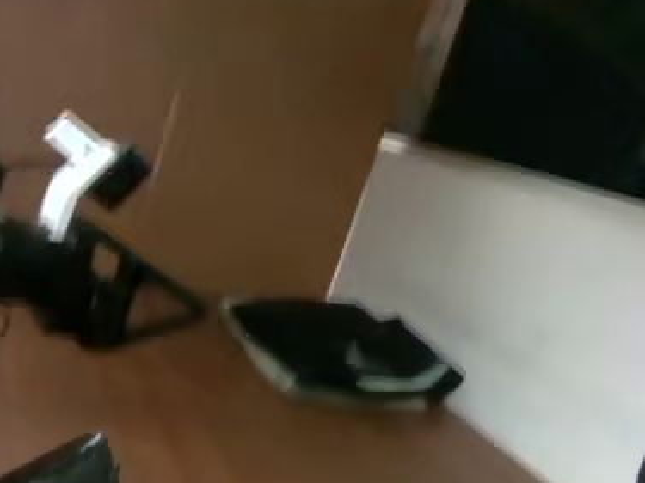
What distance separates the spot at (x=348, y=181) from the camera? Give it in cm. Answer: 115.7 cm.
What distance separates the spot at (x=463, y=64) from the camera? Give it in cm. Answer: 122.8 cm.
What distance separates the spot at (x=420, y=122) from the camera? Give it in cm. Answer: 119.7 cm.
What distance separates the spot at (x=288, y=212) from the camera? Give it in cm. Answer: 111.5 cm.
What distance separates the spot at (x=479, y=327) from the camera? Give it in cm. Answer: 85.7 cm.
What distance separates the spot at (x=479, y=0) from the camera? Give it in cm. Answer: 118.7 cm.
